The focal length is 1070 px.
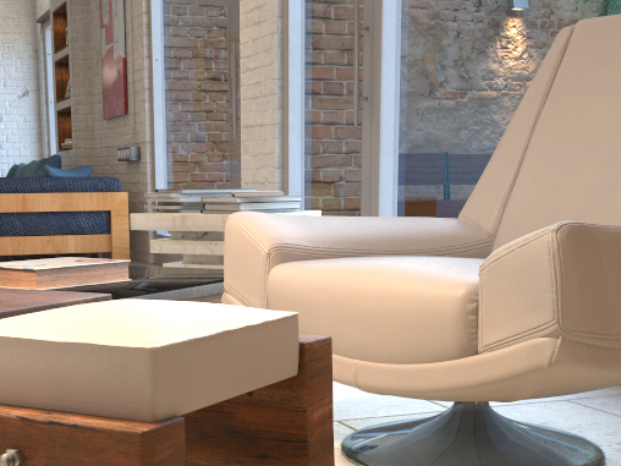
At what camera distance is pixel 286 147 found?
18.3ft

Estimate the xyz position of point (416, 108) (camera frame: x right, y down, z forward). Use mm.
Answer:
(422, -490, 4465)

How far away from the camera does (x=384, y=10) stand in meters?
4.60

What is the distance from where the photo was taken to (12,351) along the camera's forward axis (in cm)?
141

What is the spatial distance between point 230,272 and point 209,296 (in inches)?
16.2

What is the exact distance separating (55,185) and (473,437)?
5724mm

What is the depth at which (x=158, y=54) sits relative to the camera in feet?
25.8

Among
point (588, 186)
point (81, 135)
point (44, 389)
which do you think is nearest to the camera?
point (44, 389)

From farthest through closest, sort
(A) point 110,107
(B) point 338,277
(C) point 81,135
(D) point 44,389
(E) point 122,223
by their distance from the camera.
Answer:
(C) point 81,135
(A) point 110,107
(E) point 122,223
(B) point 338,277
(D) point 44,389

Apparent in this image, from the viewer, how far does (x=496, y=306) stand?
6.19 ft

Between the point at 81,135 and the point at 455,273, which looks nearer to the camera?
the point at 455,273

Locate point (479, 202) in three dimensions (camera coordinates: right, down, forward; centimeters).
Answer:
(43, -7, 278)

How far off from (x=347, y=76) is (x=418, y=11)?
674 mm

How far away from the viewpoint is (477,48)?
4.05m

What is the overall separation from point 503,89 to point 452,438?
1.90 meters

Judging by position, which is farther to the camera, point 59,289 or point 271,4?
point 271,4

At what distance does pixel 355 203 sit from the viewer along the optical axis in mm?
4986

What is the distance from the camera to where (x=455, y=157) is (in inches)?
165

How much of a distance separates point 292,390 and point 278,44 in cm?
408

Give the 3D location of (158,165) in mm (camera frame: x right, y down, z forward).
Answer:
(-1112, -481, 7896)

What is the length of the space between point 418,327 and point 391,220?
75 centimetres

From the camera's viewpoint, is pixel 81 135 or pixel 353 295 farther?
pixel 81 135

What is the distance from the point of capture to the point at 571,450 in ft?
7.50
